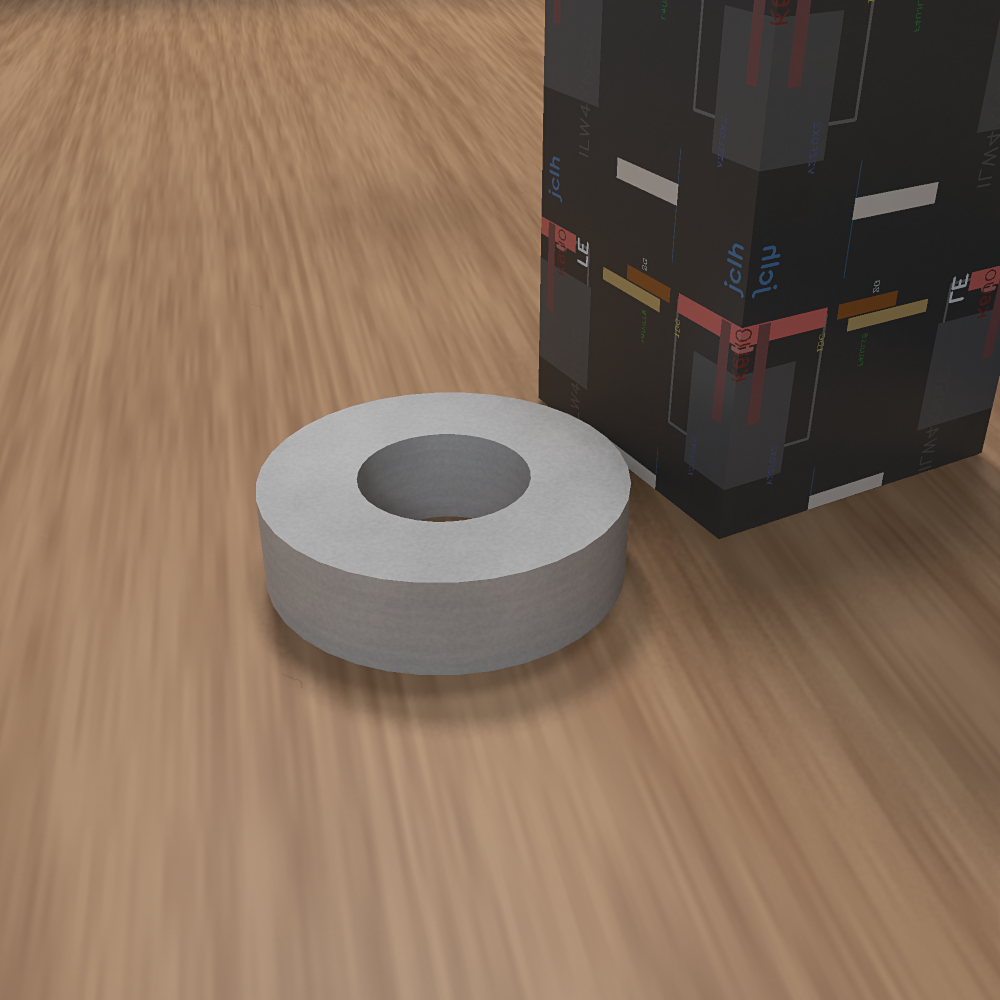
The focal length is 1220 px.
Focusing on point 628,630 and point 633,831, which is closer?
point 633,831

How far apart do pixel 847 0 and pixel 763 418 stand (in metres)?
0.07

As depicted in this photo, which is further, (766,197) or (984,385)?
(984,385)

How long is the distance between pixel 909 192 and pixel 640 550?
82 millimetres

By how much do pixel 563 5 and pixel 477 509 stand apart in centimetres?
10.1

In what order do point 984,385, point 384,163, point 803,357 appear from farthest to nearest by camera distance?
point 384,163
point 984,385
point 803,357

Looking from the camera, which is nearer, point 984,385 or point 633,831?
point 633,831

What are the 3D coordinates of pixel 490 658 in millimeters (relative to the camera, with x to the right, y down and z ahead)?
(-2, 27, 204)

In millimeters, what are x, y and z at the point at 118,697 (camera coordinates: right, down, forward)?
(-63, 32, 200)

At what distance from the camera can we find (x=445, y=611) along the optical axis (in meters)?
0.20

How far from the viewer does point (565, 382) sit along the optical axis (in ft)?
0.91

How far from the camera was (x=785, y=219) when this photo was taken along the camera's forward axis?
0.21 m

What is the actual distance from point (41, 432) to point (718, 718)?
170mm

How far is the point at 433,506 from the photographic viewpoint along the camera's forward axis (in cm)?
24.6

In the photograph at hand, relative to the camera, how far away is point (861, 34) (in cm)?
19.8

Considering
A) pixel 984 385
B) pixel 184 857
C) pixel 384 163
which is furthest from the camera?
pixel 384 163

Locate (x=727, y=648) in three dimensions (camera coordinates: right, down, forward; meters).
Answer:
(0.039, 0.026, 0.211)

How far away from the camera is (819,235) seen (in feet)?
0.70

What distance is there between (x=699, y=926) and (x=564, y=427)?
0.11 m

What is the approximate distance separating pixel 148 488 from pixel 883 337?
15.3 centimetres

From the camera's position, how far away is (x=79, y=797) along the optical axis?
0.594 feet

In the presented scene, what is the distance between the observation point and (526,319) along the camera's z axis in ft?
1.10

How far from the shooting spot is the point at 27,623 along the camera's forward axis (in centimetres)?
21.7
